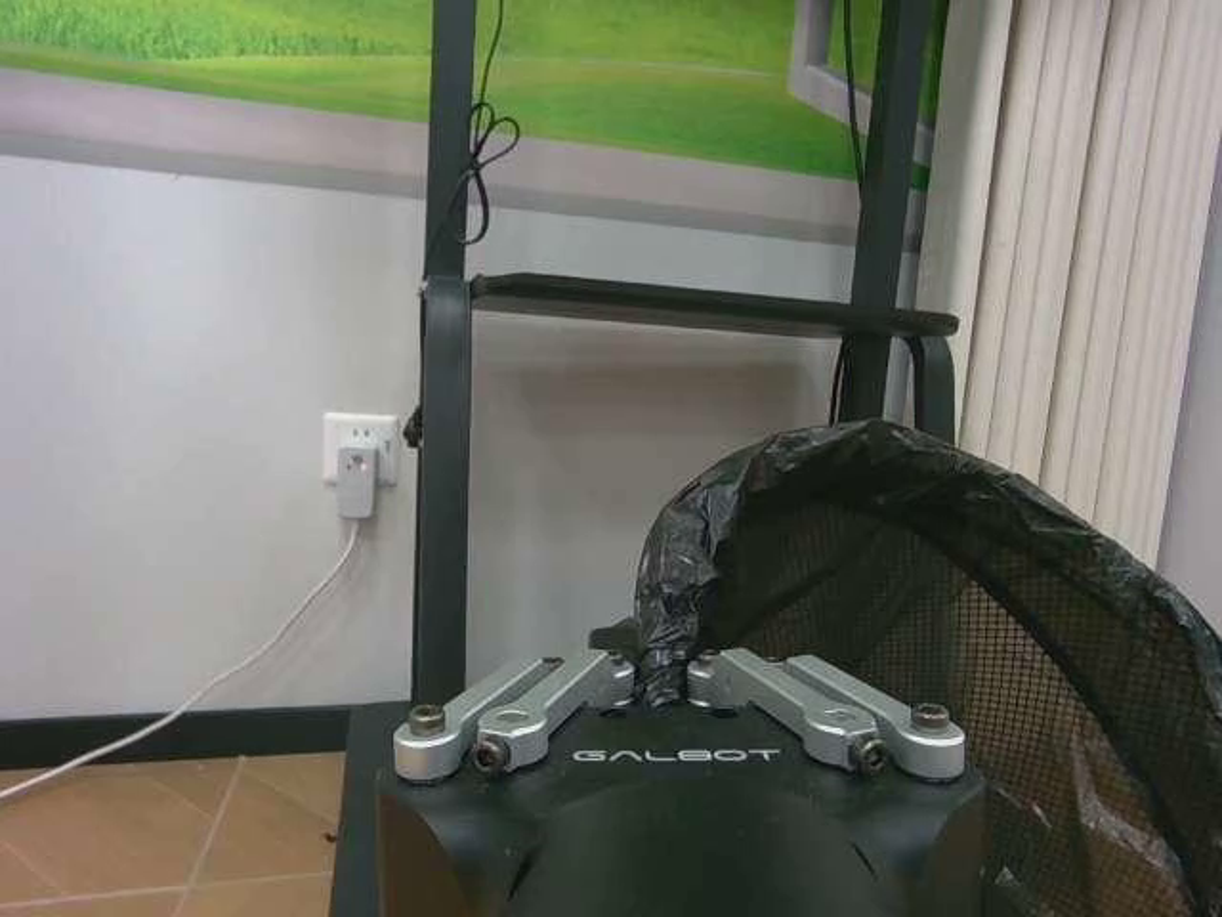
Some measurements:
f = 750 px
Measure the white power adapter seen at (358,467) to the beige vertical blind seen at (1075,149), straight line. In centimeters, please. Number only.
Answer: 95.7
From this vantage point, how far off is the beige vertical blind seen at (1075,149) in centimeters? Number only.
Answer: 91.8
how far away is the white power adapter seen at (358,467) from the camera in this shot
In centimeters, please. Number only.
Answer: 89.0
